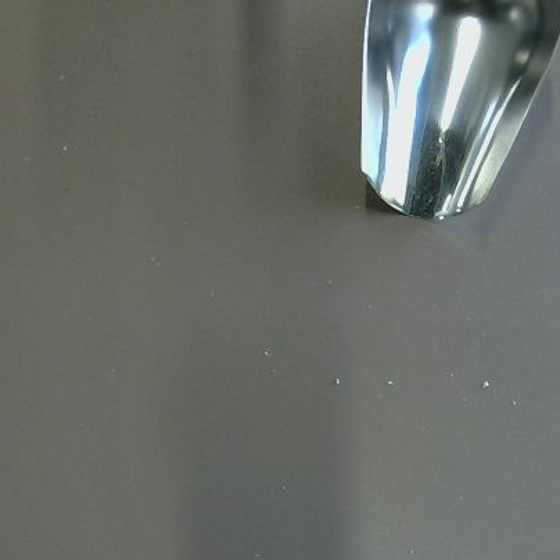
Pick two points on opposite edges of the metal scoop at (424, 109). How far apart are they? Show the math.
True size ≈ 8.4 cm
Opposite edges: (362, 109), (528, 109)
Apparent size = 528 - 362 = 166 px
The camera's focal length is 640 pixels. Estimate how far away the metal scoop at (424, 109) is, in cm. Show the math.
Distance = focal length × true size / apparent size = 640 × 8.4 / 166 = 32.4 cm
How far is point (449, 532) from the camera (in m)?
0.345
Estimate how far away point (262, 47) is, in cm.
36.3
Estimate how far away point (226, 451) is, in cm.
35.8
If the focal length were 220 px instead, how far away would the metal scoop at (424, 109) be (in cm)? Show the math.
Distance = focal length × true size / apparent size = 220 × 8.4 / 166 = 11.1 cm
